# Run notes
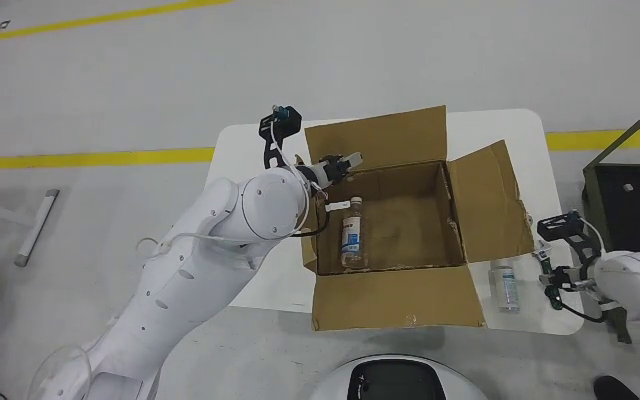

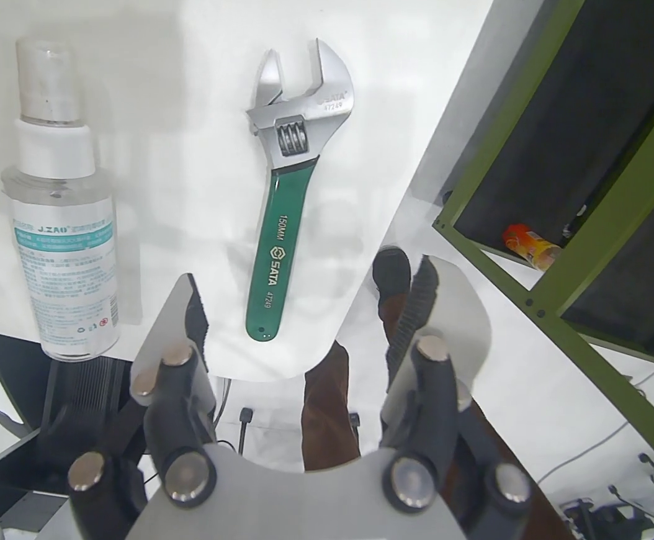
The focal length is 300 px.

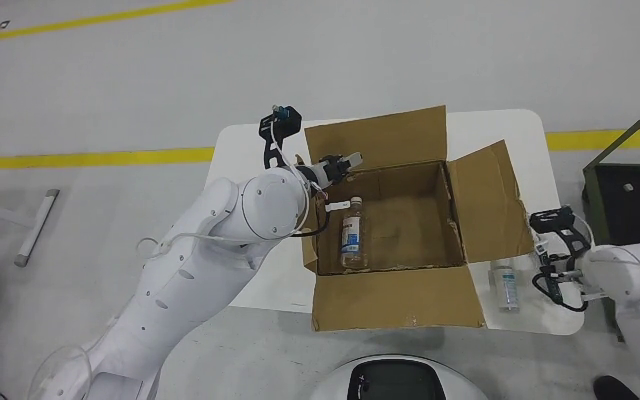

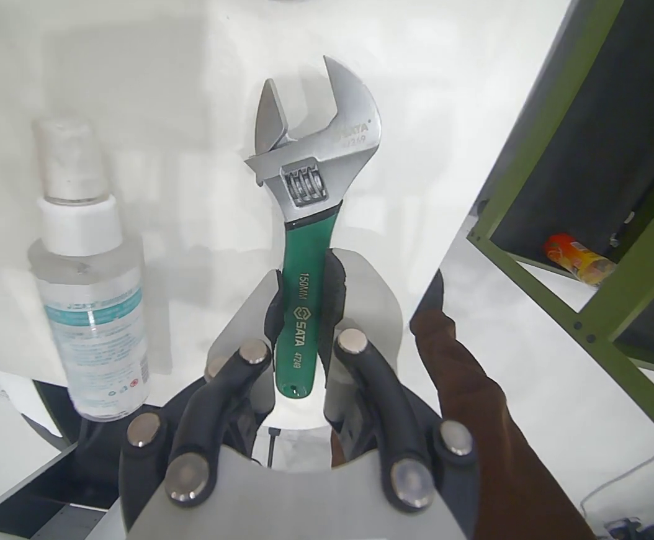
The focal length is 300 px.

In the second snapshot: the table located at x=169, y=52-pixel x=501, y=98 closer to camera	the table located at x=169, y=52
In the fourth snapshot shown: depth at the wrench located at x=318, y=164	11 cm
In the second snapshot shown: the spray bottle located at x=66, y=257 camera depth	11 cm
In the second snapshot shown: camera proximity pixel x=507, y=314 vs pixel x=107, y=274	pixel x=107, y=274
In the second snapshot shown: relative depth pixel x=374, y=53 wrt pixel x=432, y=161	-63 cm
